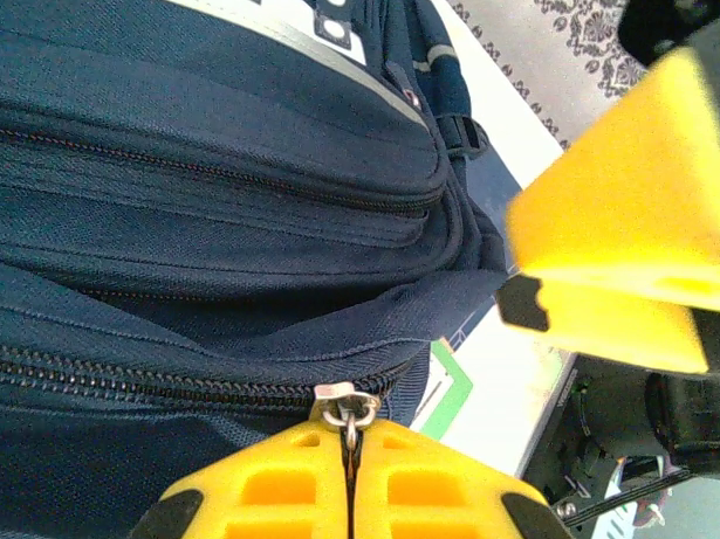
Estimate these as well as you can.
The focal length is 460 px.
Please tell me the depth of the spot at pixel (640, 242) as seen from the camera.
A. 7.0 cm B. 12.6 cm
A
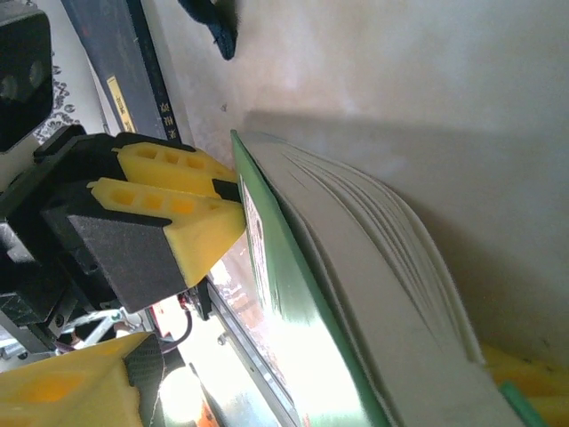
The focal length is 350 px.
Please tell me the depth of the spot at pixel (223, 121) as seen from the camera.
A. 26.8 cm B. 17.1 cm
B
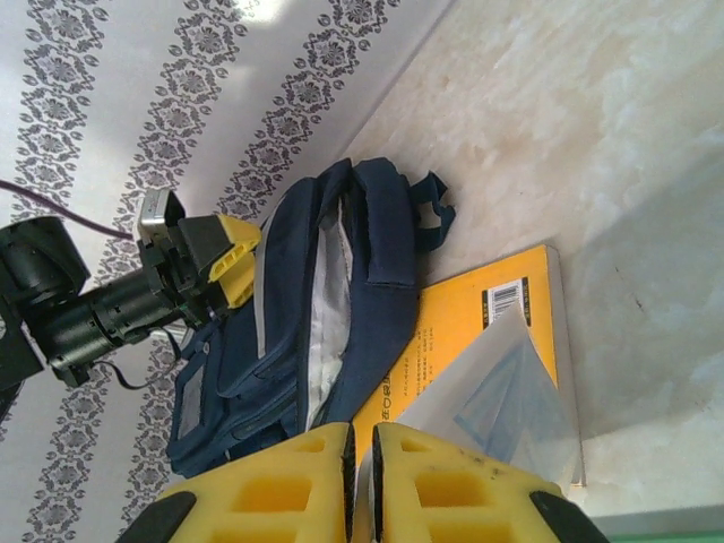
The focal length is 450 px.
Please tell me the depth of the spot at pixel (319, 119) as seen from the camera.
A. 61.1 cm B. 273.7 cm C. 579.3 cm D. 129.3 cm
A
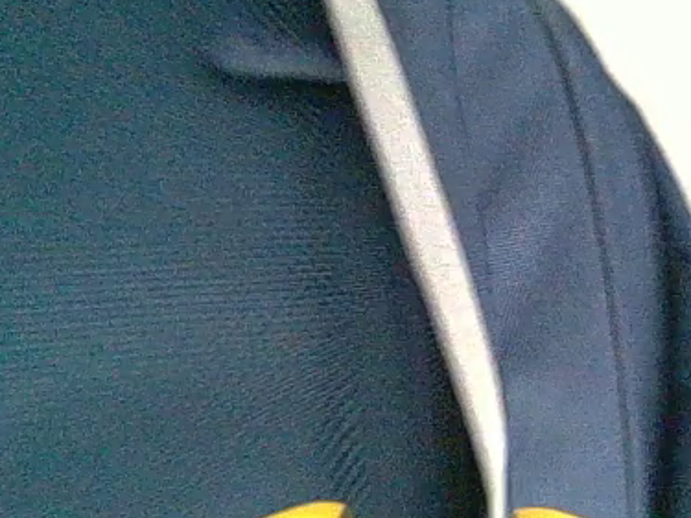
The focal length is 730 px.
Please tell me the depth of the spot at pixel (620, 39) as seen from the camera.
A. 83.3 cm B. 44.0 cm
B
